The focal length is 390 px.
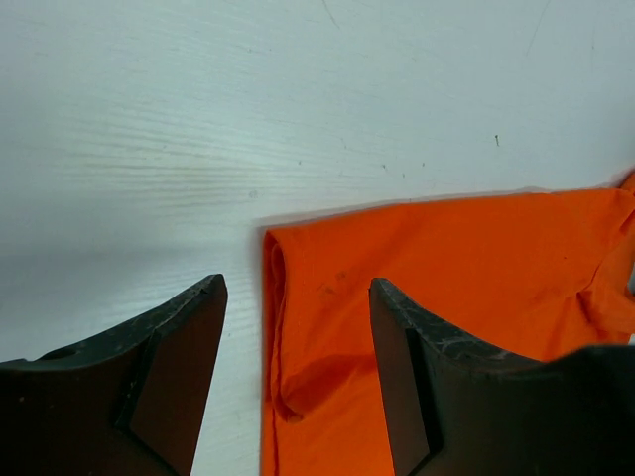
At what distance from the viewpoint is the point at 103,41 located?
150mm

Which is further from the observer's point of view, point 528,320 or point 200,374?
point 528,320

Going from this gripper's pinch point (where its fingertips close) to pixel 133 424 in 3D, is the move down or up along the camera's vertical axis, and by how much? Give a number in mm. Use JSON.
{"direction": "down", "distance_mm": 19}

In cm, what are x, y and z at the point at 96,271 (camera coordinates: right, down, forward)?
(-9.0, 1.2, 16.3)

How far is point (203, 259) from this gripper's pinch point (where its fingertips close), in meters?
0.06

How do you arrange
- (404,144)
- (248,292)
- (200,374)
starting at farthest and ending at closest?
(404,144) → (248,292) → (200,374)

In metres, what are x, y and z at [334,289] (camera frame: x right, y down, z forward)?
(0.015, 0.028, 0.232)

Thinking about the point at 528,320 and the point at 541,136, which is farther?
the point at 528,320

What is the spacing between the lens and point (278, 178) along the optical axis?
0.20 metres

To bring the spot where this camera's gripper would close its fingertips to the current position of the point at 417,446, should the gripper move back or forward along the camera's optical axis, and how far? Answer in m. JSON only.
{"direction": "back", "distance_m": 0.068}

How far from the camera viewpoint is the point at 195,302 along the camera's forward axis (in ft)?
0.37

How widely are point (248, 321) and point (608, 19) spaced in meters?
0.46

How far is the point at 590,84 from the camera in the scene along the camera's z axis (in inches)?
15.33

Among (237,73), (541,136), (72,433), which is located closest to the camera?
(72,433)

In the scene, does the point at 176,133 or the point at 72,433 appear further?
the point at 176,133

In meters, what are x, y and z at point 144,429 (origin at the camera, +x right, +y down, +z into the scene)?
(-0.034, 0.039, 0.080)

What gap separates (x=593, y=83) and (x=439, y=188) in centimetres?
25.6

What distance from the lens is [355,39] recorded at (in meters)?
0.22

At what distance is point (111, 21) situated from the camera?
15.0 centimetres

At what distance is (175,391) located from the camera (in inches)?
3.83

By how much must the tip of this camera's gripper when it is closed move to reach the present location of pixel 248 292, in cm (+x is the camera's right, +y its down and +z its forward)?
(-2.7, 1.0, 5.7)

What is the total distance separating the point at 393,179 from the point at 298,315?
0.352 ft

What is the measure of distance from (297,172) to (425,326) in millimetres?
135

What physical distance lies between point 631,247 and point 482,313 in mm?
331

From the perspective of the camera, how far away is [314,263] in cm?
21.8

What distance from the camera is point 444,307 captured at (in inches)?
11.97

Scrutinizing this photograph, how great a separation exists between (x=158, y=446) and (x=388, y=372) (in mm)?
63
